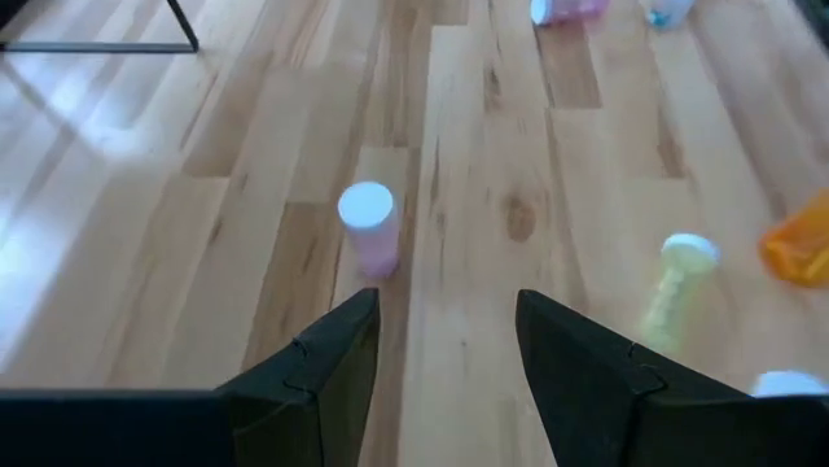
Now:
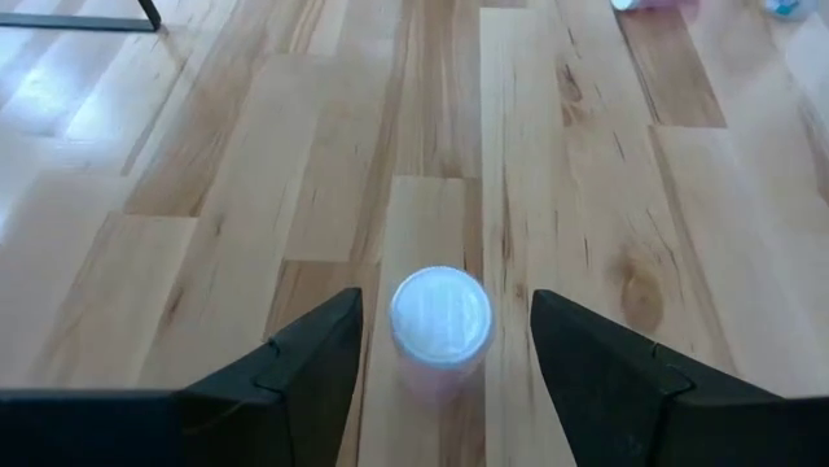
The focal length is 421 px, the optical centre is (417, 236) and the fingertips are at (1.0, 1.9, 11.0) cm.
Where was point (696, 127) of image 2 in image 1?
[579, 109]
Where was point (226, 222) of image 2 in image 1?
[248, 180]
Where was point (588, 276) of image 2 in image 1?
[487, 209]
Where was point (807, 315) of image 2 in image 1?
[631, 231]
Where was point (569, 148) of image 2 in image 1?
[485, 126]
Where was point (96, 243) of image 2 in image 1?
[163, 195]
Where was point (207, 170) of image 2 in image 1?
[235, 147]
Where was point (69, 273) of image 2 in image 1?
[146, 214]
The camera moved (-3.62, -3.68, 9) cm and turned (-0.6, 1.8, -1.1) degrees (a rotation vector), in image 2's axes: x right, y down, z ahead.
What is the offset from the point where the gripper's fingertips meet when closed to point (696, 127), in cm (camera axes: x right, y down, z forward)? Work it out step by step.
In image 1: (579, 109)
Lens distortion: small
Corrected for the turn = (579, 109) rotated by (0.6, -1.8, 1.1) degrees = (567, 109)
Shift in x = 567 − 696 = -129 px
Pixels from centre = 567 − 417 = 150 px
Depth = (focal length × move right − pixels from centre × move ahead) ÷ shift = (421 × (-3.62) − 150 × 9) ÷ (-129) = (-1524.02 − 1350) ÷ (-129) = -2874.02 ÷ (-129) = 22.3 cm
Right of the camera ≈ 15.0 cm
Down from the camera ≈ -5.8 cm
From the fingertips = (right, down, depth) − fingertips = (15.0, -5.8, 22.3) − (1.0, 1.9, 11.0) = (14.0, -7.7, 11.3) cm
Between the fingers? no
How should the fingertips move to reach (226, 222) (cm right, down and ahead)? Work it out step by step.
In image 1: (248, 180)
Lens distortion: small
Corrected for the turn = (248, 180) rotated by (0.6, -1.8, 1.1) degrees = (233, 171)
Shift in y = 171 − 222 = -51 px
Pixels from centre = 171 − 236 = -65 px
Depth = (focal length × move down − pixels from centre × move ahead) ÷ shift = (421 × (-3.68) − (-65) × 9) ÷ (-51) = (-1549.28 − (-585)) ÷ (-51) = -964.28 ÷ (-51) = 18.9 cm
Right of the camera = (x − centre x) × depth ÷ focal length = (226 − 417) × 18.9 ÷ 421 = -8.6 cm
Down from the camera = (y − centre y) × depth ÷ focal length = (222 − 236) × 18.9 ÷ 421 = -0.6 cm
From the fingertips = (right, down, depth) − fingertips = (-8.6, -0.6, 18.9) − (1.0, 1.9, 11.0) = (-9.6, -2.5, 7.9) cm
Between the fingers? no
